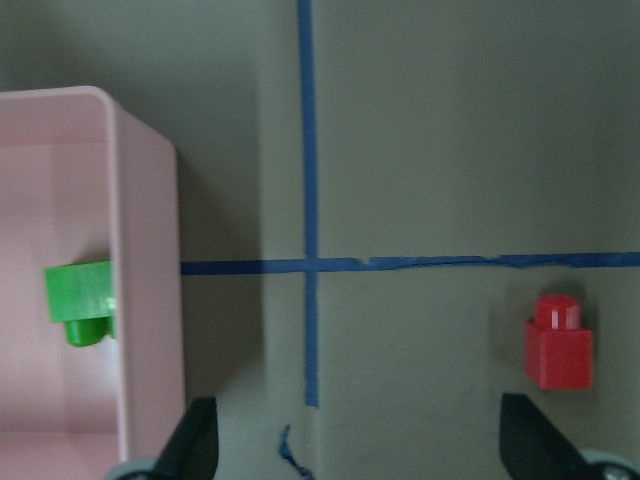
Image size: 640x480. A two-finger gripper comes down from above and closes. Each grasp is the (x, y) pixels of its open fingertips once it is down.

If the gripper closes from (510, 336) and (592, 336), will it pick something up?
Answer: Yes

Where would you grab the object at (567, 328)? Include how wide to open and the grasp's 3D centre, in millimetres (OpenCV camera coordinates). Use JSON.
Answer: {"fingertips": [[493, 372], [603, 299]], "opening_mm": 89, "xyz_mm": [155, 66, 319]}

